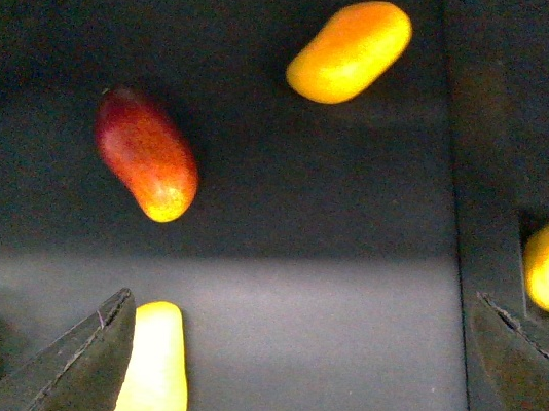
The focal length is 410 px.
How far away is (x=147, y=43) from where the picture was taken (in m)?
0.407

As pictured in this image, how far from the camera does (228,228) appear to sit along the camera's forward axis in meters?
0.355

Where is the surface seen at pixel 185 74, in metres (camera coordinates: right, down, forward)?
(-0.086, -0.127, 0.396)

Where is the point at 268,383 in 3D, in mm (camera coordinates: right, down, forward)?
(-5, 142, 323)

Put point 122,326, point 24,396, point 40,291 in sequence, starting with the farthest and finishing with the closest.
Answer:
point 40,291 > point 122,326 > point 24,396

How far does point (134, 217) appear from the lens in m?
0.354

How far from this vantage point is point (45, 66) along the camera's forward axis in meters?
0.401

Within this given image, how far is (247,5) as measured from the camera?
16.48 inches

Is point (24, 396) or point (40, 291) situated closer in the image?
point (24, 396)

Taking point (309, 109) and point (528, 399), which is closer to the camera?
point (528, 399)

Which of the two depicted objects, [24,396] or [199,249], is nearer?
[24,396]

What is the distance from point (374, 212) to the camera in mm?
367

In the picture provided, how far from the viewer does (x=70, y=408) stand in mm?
71

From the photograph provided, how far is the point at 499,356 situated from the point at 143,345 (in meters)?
0.255

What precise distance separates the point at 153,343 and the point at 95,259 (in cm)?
10.0

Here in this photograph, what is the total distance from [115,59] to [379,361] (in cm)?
37.1

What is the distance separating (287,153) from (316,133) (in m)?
0.034

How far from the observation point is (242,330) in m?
0.333

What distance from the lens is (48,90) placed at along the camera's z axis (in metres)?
0.393

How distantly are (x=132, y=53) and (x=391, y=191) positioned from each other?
0.284 m

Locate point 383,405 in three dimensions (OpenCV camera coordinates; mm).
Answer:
(87, 160, 322)

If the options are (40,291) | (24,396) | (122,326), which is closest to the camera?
(24,396)

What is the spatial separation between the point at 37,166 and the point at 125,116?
0.368ft
